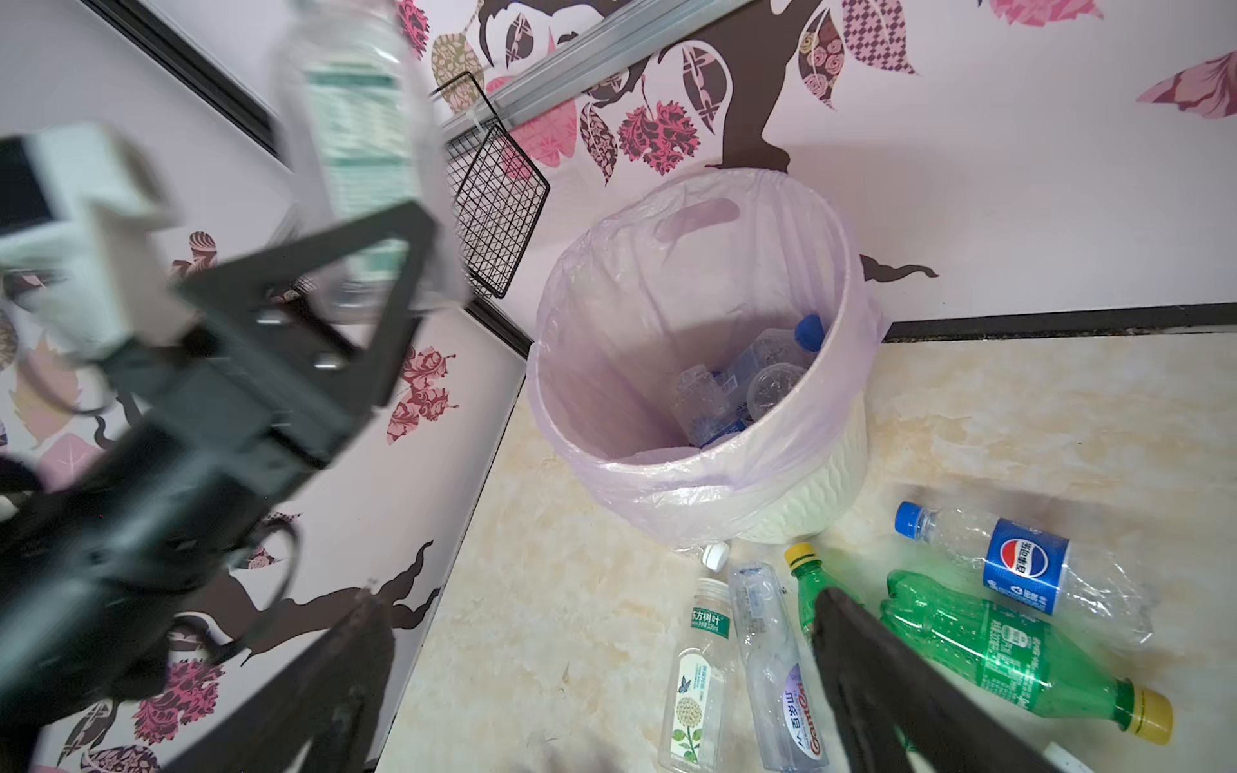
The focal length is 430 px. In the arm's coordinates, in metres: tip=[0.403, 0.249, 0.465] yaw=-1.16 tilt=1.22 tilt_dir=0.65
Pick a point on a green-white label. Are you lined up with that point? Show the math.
Green-white label: pixel (1011, 674)
Spot straight below the gripper: (865, 711)
Error right in the image ≈ 0.110 m
Error up in the image ≈ 0.014 m
Image right, in the arm's axes = (cos(yaw), sin(yaw)) = (cos(-1.16), sin(-1.16)) = (0.399, -0.917)
Image up, in the arm's axes = (-sin(yaw), cos(yaw)) = (0.917, 0.399)
Move = error right * image right + error up * image up = 0.110 * (0.399, -0.917) + 0.014 * (0.917, 0.399) = (0.057, -0.095) m
Target = tip + move = (0.403, 0.249) + (0.057, -0.095) = (0.460, 0.154) m
Length of the move = sqrt(0.057^2 + (-0.095)^2) = 0.111 m
Lined up (within 0.02 m)? 0.111 >= 0.02, so no
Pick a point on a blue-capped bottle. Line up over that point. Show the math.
Blue-capped bottle: pixel (1067, 578)
Spot straight below the gripper: (865, 711)
Error right in the image ≈ 0.168 m
Error up in the image ≈ 0.067 m
Image right, in the arm's axes = (cos(yaw), sin(yaw)) = (cos(-1.16), sin(-1.16)) = (0.399, -0.917)
Image up, in the arm's axes = (-sin(yaw), cos(yaw)) = (0.917, 0.399)
Move = error right * image right + error up * image up = 0.168 * (0.399, -0.917) + 0.067 * (0.917, 0.399) = (0.128, -0.127) m
Target = tip + move = (0.403, 0.249) + (0.128, -0.127) = (0.531, 0.122) m
Length of the move = sqrt(0.128^2 + (-0.127)^2) = 0.180 m
Lined up before the move (within 0.02 m)? 0.180 >= 0.02, so no
